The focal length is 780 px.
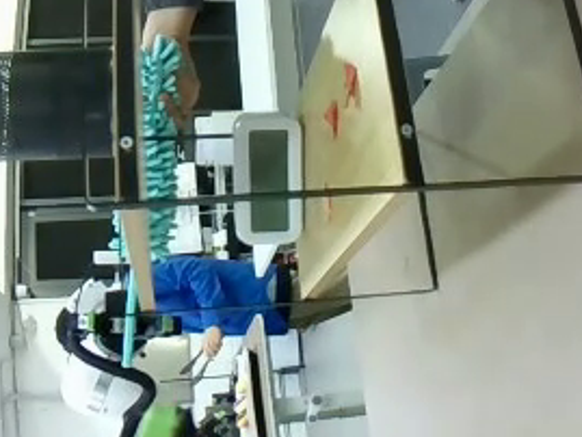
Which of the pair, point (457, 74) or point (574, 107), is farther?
point (457, 74)

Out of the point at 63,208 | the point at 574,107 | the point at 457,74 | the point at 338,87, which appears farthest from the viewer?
the point at 63,208

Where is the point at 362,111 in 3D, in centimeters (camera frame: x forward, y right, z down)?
(58.2, 5.4, -8.1)

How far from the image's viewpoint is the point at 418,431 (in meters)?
0.984

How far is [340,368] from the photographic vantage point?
3938mm

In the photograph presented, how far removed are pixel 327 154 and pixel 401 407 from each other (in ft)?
1.654

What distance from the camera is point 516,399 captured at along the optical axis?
2.304 ft

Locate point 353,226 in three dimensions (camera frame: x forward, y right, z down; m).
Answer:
(0.626, 0.050, 0.006)

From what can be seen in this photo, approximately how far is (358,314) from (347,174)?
2.171ft

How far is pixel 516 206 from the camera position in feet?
2.241

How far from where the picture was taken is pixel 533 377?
0.662m

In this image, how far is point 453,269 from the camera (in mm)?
841

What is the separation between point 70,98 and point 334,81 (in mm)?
227

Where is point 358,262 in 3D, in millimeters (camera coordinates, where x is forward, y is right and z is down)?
(1240, 107, 71)

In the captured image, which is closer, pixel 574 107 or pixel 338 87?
pixel 574 107

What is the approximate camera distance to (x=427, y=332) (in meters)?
0.937

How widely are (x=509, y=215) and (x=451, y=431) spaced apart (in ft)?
1.011

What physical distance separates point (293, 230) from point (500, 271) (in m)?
0.232

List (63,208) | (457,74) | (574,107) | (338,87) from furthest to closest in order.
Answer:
(63,208), (457,74), (338,87), (574,107)

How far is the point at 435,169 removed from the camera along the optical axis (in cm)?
87.2

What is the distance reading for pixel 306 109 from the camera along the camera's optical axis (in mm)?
779

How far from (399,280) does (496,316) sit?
0.300 metres

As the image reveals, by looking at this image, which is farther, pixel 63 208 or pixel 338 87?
pixel 63 208
